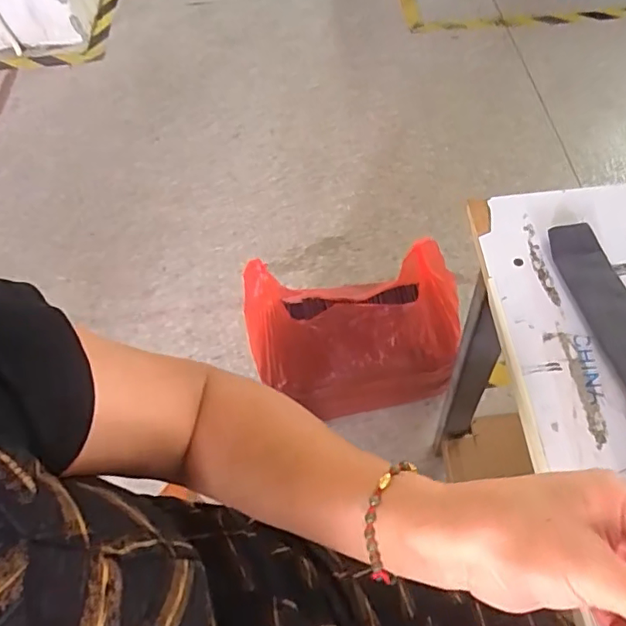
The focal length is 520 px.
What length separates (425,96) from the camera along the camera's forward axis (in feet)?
5.255

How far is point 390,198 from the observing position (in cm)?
143.6

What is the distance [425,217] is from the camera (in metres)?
1.383

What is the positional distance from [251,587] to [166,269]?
1140 millimetres

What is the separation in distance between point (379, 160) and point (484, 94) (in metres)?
0.407

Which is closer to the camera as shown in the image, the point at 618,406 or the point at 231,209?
the point at 618,406

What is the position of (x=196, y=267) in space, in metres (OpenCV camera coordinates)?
(-0.298, -0.128, 1.410)

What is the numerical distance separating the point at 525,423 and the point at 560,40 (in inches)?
61.61

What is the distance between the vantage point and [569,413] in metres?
0.356

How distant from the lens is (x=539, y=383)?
37.1 centimetres

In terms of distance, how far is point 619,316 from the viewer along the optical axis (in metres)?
0.376

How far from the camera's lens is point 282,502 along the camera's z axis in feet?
1.109

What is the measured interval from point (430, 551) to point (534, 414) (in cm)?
14.0

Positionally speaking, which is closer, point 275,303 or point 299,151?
point 275,303

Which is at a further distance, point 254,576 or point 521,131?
point 521,131

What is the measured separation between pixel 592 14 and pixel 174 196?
1743 mm

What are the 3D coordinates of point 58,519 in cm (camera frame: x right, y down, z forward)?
(-9.6, 7.7, 22.8)

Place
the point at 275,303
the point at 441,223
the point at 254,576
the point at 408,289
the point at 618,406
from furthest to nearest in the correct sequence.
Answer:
the point at 441,223, the point at 408,289, the point at 275,303, the point at 254,576, the point at 618,406

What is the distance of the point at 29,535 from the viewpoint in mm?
216

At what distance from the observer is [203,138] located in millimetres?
1700

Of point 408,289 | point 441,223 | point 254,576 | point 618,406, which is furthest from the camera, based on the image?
point 441,223

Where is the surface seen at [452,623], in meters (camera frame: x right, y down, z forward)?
(0.129, 0.278, 0.501)

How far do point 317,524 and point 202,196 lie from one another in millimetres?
1339
